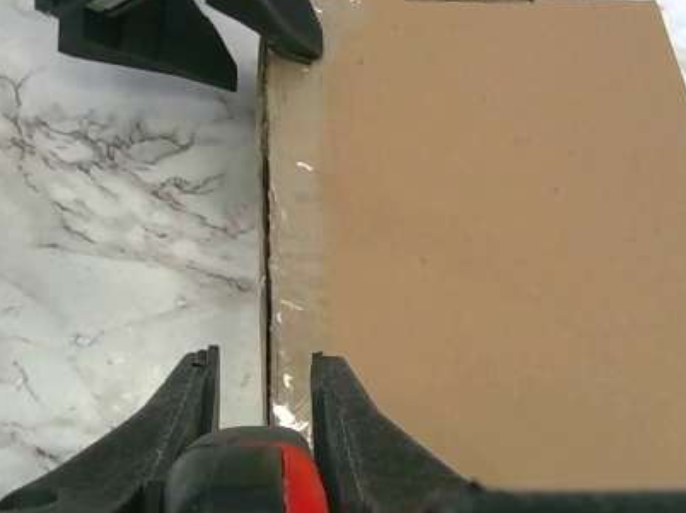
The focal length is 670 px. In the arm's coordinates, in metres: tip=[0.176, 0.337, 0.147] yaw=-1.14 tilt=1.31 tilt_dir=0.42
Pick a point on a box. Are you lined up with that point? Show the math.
Box: pixel (502, 232)
Spot straight below the gripper: (273, 479)
Error right in the image ~ 0.085 m
Error up in the image ~ 0.080 m
Image right, in the arm's axes = (cos(yaw), sin(yaw)) = (cos(-1.14), sin(-1.14)) = (0.418, -0.909)
Image up, in the arm's axes = (-sin(yaw), cos(yaw)) = (0.909, 0.418)
Move = error right * image right + error up * image up = 0.085 * (0.418, -0.909) + 0.080 * (0.909, 0.418) = (0.108, -0.044) m
Goal = tip + move = (0.176, 0.337) + (0.108, -0.044) = (0.284, 0.293) m
Length of the move = sqrt(0.108**2 + (-0.044)**2) = 0.117 m
Lined up (within 0.02 m)? 0.117 >= 0.02, so no
